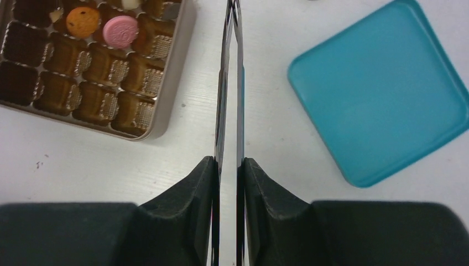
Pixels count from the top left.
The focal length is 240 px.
[request] Splitting the image down the middle, would the right piece hold less or more of the pink cookie at column 121, row 27 than the left piece?
[reply] less
[request] Would tapping the square brown gridded tin at column 43, row 80 from the right move it closer to the middle of the image?
[reply] no
